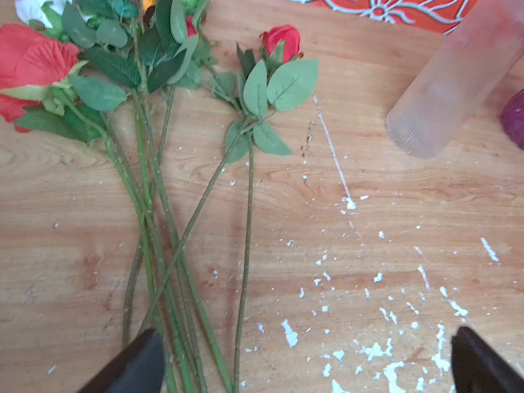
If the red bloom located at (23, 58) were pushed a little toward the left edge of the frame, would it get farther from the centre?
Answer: yes
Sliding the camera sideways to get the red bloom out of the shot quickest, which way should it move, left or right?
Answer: right
